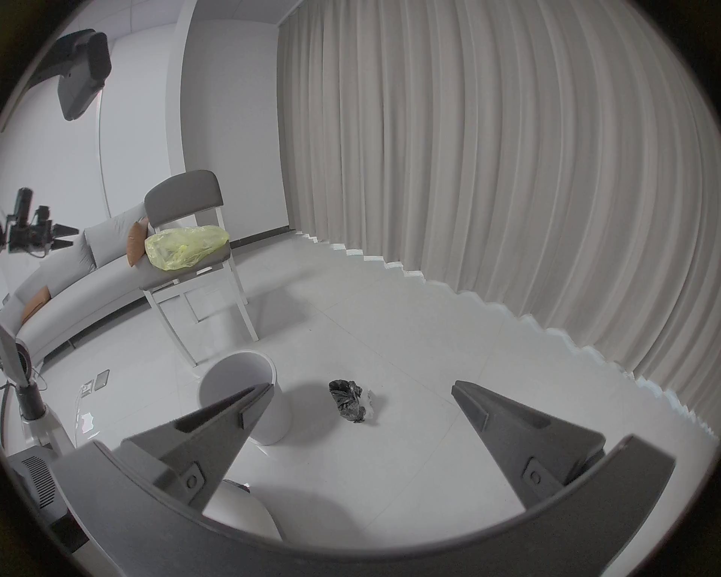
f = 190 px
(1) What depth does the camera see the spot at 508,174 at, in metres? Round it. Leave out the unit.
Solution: 0.68
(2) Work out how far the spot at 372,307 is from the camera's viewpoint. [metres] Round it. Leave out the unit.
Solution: 1.05
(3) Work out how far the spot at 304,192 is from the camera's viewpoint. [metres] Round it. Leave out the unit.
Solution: 1.92
